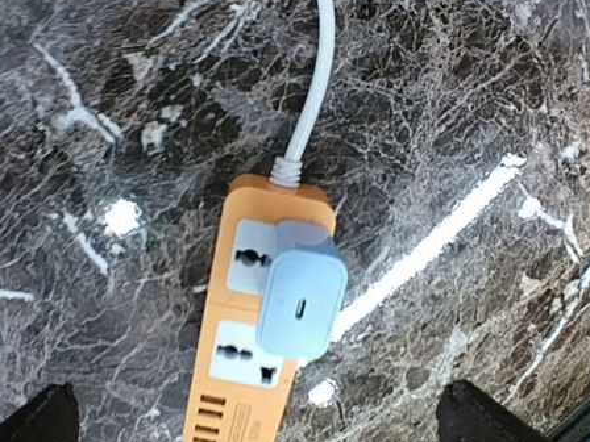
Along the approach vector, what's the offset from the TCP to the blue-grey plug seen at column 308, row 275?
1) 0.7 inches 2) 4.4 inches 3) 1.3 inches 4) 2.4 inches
4

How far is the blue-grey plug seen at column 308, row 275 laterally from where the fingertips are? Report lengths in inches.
Right 0.6 inches.

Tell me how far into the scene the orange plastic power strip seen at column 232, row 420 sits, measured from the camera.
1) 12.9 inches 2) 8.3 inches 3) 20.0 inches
2

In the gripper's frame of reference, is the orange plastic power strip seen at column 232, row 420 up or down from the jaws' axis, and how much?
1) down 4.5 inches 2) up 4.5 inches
1

